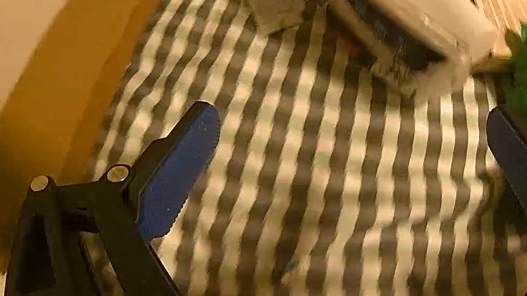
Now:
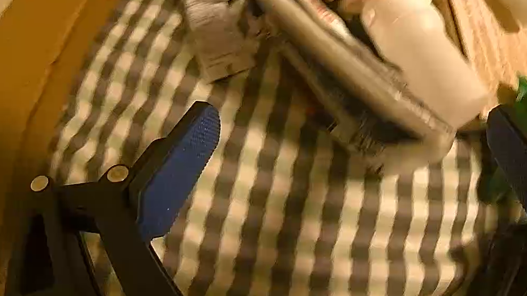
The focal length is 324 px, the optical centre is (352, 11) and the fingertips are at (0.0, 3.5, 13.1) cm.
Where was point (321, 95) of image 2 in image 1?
[361, 39]
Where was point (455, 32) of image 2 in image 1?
out of view
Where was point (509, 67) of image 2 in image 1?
[513, 17]
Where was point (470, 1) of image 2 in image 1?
out of view
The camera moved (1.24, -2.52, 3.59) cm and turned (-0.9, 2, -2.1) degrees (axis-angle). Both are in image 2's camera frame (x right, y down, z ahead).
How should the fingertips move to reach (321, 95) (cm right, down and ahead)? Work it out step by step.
Same point in image 1: (361, 39)
Lens distortion: small
With the camera's turn undone = (361, 39) rotated by (0.9, -2, 2.1) degrees = (349, 34)
Shift in y = 34 - 95 = -61 px
Pixels from centre = 34 - 11 = 23 px
Depth = (focal length * move down - pixels from centre * move ahead) / shift = (324 * (-2.52) - 23 * 3.59) / (-61) = (-816.48 - 82.57) / (-61) = -899.05 / (-61) = 14.7 cm
Right of the camera = (x - centre x) * depth / focal length = (321 - 352) * 14.7 / 324 = -1.4 cm
Down from the camera = (y - centre y) * depth / focal length = (95 - 11) * 14.7 / 324 = 3.8 cm
Offset = (right, down, depth) - fingertips = (-1.4, 3.8, 14.7) - (0.0, 3.5, 13.1) = (-1.4, 0.3, 1.6) cm
Between the fingers? maybe
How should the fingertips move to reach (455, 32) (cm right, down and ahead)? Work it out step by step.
Same point in image 1: out of view, so can't triangulate
Depth by eye ~ 17.6 cm
Right of the camera ~ 5.8 cm
Down from the camera ~ 1.2 cm
Offset = (right, down, depth) - fingertips = (5.8, 1.2, 17.6) - (0.0, 3.5, 13.1) = (5.8, -2.3, 4.5) cm
Between the fingers? no
